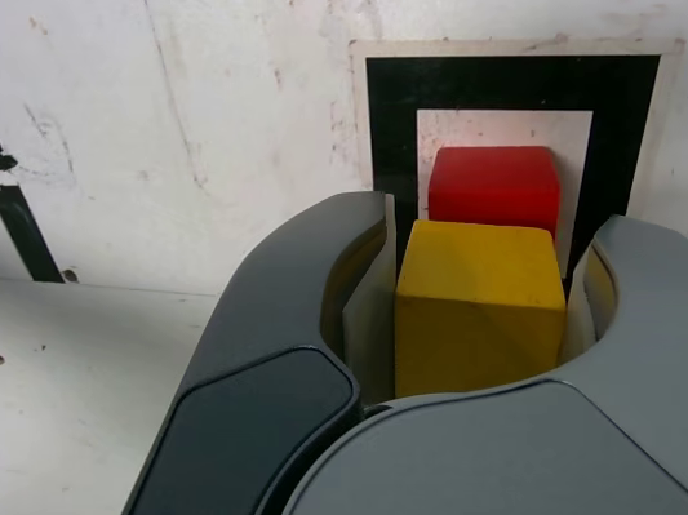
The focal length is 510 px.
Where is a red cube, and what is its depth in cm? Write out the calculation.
Pixel: (493, 187)
Edge pixels: (432, 172), (559, 197)
Apparent size = √((559 − 432)² + (197 − 172)²) = 129 px
True size ≈ 4.1 cm
Distance = focal length × true size ÷ apparent size = 510 × 4.1 ÷ 129 = 16.2 cm
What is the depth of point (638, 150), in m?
0.177
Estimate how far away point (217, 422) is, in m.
0.067
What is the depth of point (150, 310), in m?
0.263
